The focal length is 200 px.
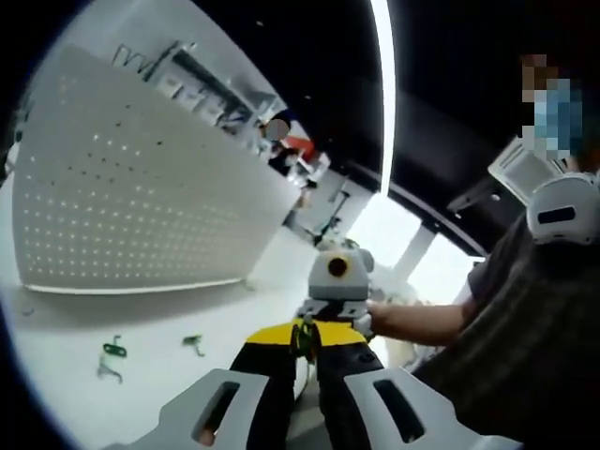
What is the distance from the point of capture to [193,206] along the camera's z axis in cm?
34.3

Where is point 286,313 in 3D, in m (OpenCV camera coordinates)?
(-0.056, 0.289, 0.639)

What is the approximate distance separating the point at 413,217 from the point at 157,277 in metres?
5.957

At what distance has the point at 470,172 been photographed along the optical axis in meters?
2.235

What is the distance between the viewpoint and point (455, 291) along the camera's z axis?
4.268 m

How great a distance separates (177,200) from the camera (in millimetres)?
303

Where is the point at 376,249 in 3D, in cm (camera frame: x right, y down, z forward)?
(208.3, 58.3, 535.9)

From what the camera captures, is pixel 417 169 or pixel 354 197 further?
pixel 354 197

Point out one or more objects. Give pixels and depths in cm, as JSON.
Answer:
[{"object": "upright white perforated mounting plate", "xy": [132, 206], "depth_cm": 23.1}]

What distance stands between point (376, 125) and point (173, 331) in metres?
3.623

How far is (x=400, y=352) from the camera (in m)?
2.610

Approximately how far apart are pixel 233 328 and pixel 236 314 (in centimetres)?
6.1

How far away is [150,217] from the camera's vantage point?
27.0cm

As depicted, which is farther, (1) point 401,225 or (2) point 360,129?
(1) point 401,225

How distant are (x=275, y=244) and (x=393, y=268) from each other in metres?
4.798

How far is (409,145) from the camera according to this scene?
2894 millimetres

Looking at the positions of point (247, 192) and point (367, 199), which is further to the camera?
point (367, 199)

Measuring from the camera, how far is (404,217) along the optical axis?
5213mm
